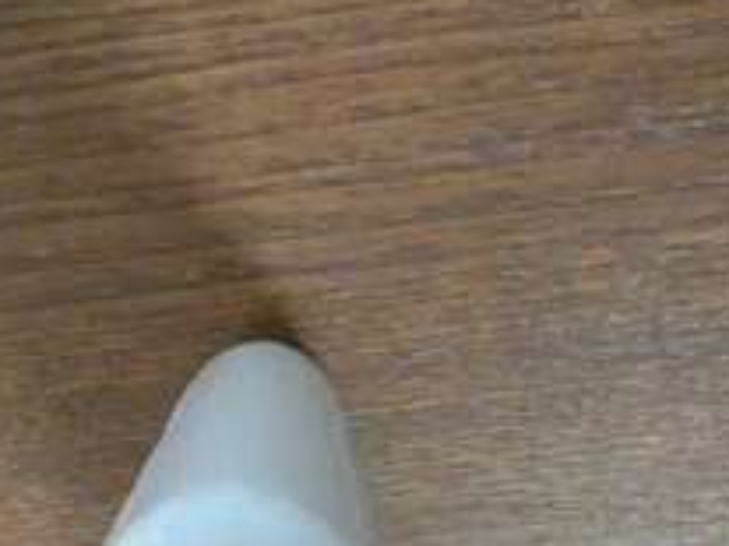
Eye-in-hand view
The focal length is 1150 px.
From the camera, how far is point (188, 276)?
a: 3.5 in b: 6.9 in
b
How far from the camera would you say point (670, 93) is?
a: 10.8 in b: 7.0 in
b
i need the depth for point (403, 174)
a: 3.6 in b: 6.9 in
b
